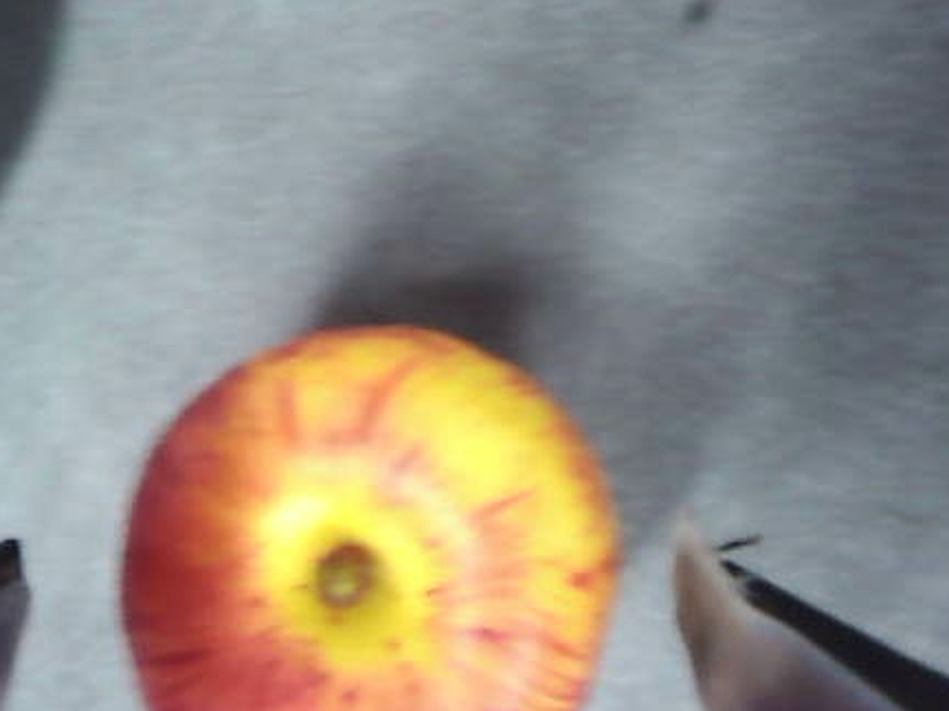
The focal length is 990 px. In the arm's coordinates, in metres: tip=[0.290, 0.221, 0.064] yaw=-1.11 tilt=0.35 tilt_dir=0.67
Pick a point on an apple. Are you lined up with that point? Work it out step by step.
Apple: at (370, 565)
Going straight down, the gripper lands at: (359, 567)
Offset right in the picture ≈ 0.002 m
Offset up in the picture ≈ 0.002 m
Picture right, in the arm's axes = (cos(yaw), sin(yaw)) = (cos(-1.11), sin(-1.11)) = (0.445, -0.896)
Picture up, in the arm's axes = (-sin(yaw), cos(yaw)) = (0.896, 0.445)
Move = offset right × picture right + offset up × picture up = 0.002 × (0.445, -0.896) + 0.002 × (0.896, 0.445) = (0.003, -0.001) m
Target = tip + move = (0.290, 0.221) + (0.003, -0.001) = (0.293, 0.220) m
Length of the move = √(0.003² + (-0.001)²) = 0.003 m
Lined up (within 0.02 m)? 0.003 < 0.02, so yes
